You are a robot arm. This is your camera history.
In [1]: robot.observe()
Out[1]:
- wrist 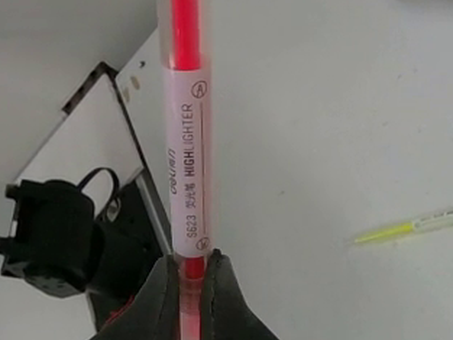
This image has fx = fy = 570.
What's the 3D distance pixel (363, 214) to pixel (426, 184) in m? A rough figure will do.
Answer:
~0.05 m
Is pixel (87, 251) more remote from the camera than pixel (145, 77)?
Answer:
No
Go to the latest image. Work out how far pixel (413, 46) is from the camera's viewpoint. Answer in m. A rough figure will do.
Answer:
~0.44 m
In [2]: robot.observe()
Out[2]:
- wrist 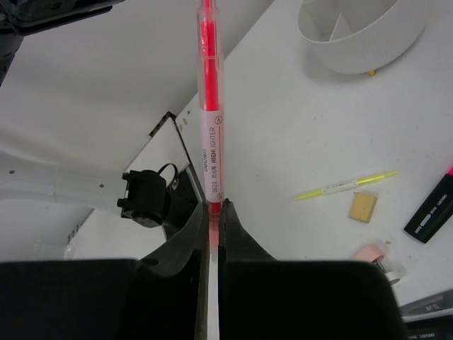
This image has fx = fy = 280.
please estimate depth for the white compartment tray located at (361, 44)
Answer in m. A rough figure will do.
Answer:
~0.33 m
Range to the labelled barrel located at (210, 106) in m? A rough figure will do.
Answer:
~0.11 m
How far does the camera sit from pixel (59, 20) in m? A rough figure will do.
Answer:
~0.12 m
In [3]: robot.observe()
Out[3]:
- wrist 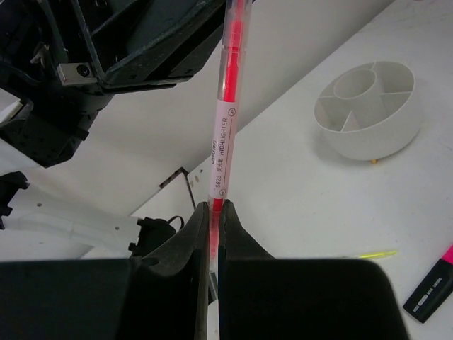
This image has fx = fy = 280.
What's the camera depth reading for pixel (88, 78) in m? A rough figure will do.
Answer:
~0.14 m
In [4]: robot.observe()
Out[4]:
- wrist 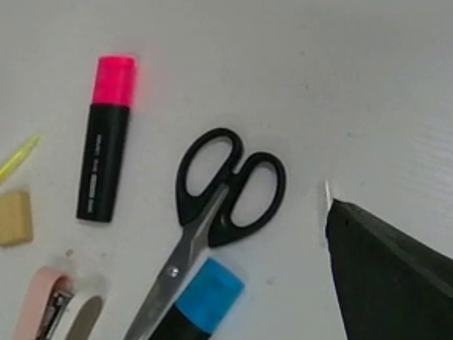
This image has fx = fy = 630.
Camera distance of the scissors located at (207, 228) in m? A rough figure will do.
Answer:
~0.36 m
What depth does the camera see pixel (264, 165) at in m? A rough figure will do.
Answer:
~0.36 m
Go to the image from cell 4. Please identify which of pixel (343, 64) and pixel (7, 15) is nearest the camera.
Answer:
Pixel (343, 64)
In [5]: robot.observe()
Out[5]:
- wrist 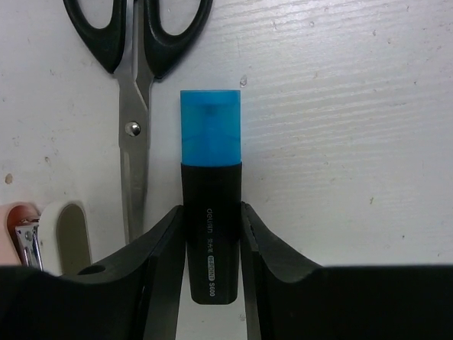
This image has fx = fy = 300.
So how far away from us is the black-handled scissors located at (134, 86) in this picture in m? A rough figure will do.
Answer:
~0.14 m
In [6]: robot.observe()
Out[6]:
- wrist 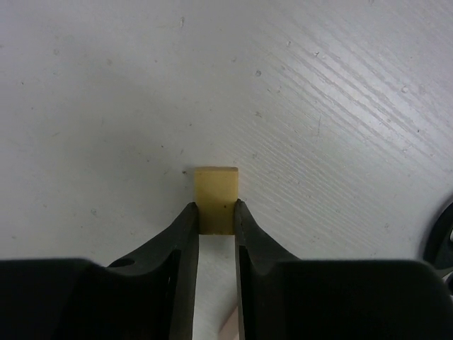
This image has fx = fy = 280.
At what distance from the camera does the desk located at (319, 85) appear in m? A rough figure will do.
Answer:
~0.14 m
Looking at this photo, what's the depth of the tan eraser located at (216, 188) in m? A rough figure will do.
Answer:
~0.14 m
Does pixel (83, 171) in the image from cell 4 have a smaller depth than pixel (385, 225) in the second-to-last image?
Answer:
No
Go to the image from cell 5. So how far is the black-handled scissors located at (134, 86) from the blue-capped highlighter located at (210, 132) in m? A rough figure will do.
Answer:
~0.04 m
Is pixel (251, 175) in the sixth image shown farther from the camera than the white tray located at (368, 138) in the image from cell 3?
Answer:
No
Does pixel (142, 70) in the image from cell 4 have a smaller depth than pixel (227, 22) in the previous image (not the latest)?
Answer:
No
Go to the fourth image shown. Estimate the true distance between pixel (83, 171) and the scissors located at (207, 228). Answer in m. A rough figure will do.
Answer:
~0.09 m
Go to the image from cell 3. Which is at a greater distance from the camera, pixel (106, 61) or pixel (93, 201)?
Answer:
Pixel (93, 201)
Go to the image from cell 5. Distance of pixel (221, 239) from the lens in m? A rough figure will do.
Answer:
~0.14 m
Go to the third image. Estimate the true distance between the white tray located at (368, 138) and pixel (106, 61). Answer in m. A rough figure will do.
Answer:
~0.37 m
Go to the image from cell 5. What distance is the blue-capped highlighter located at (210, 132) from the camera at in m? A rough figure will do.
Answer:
~0.12 m
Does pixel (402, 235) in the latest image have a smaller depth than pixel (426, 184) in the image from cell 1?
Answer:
Yes
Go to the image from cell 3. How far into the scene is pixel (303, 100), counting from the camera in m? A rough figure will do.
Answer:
~0.66 m
